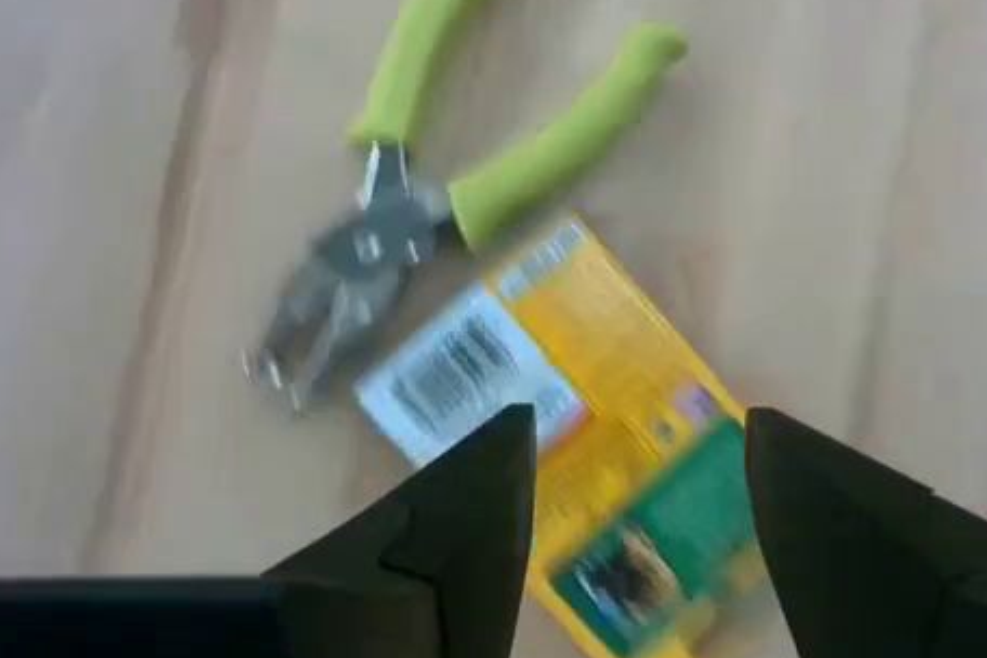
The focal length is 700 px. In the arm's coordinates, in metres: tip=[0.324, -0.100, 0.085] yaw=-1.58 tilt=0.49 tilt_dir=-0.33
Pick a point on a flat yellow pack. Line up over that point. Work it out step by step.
Flat yellow pack: pixel (615, 455)
Spot straight below the gripper: (576, 419)
Offset right in the picture ≈ 0.010 m
Offset up in the picture ≈ -0.009 m
Picture right, in the arm's axes = (cos(yaw), sin(yaw)) = (cos(-1.58), sin(-1.58)) = (-0.009, -1.000)
Picture up, in the arm's axes = (-sin(yaw), cos(yaw)) = (1.000, -0.009)
Move = offset right * picture right + offset up * picture up = 0.010 * (-0.009, -1.000) + (-0.009) * (1.000, -0.009) = (-0.009, -0.010) m
Goal = tip + move = (0.324, -0.100) + (-0.009, -0.010) = (0.315, -0.110) m
Distance to move = sqrt((-0.009)^2 + (-0.010)^2) = 0.013 m
Already lined up (within 0.02 m)? 0.013 < 0.02, so yes
